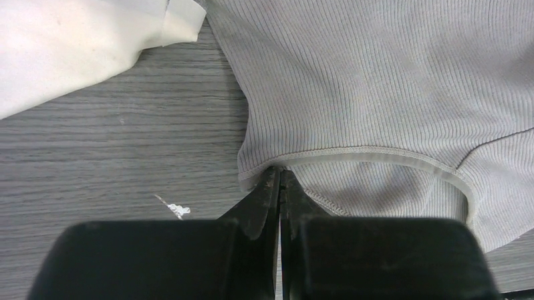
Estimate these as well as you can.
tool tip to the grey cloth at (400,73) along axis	3.6 centimetres
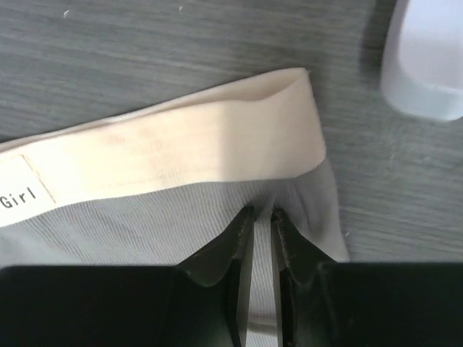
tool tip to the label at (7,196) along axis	0.8 centimetres
